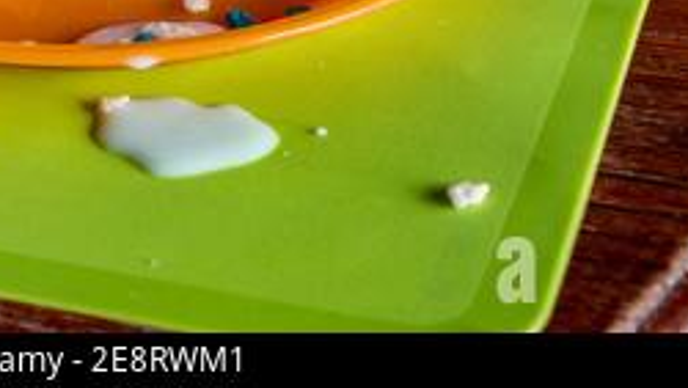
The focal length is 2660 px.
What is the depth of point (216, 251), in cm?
60.5
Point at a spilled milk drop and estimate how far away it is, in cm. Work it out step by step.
Location: (183, 136)
Edges: (97, 127), (276, 144)
Apparent size = sqrt((276 - 97)^2 + (144 - 127)^2) = 180 px
True size: about 4.4 cm
Distance from the camera = focal length * true size / apparent size = 2660 * 4.4 / 180 = 65.0 cm
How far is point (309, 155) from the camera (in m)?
0.64
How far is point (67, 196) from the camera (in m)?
0.62
